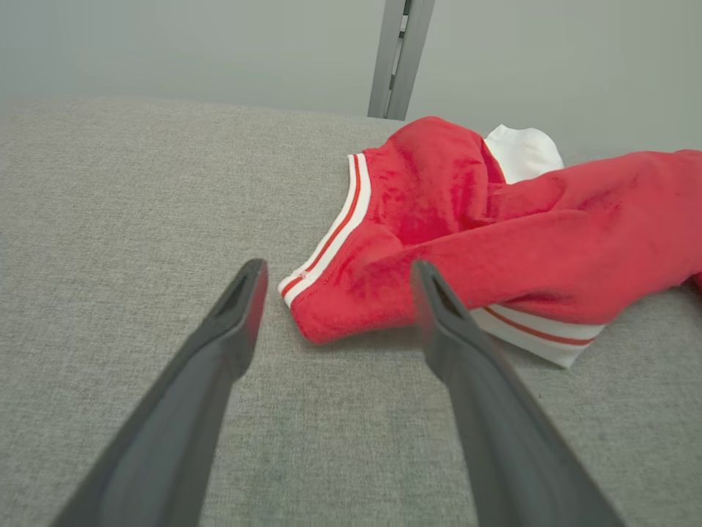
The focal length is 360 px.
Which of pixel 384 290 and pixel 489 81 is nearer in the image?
pixel 384 290

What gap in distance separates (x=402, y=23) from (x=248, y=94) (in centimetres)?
29.1

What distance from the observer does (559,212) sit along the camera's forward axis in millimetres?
167

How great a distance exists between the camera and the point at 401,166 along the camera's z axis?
260 millimetres

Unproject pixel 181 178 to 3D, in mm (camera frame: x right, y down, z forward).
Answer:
(-120, -60, 243)

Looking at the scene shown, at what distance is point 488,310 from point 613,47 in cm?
73.5

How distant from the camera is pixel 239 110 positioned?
1.172ft

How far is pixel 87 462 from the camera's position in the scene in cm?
12.5

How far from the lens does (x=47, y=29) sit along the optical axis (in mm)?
511

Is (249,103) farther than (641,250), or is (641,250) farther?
(249,103)

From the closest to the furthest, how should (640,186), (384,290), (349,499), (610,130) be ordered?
(349,499) < (384,290) < (640,186) < (610,130)

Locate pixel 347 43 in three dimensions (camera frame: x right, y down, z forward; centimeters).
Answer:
(-0.6, -37.3, 58.7)

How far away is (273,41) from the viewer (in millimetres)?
569

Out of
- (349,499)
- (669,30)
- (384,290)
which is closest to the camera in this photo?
(349,499)

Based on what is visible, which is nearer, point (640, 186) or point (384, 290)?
point (384, 290)

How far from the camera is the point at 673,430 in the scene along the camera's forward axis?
0.554 ft

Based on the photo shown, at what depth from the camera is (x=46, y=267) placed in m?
0.175

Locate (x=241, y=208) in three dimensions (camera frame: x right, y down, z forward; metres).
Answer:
(-0.072, -0.036, 0.228)

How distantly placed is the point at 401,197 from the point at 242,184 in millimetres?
111

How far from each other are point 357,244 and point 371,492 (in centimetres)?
11.0

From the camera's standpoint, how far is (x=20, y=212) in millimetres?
200

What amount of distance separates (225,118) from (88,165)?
5.27 inches

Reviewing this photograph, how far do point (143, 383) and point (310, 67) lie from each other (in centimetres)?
60.6
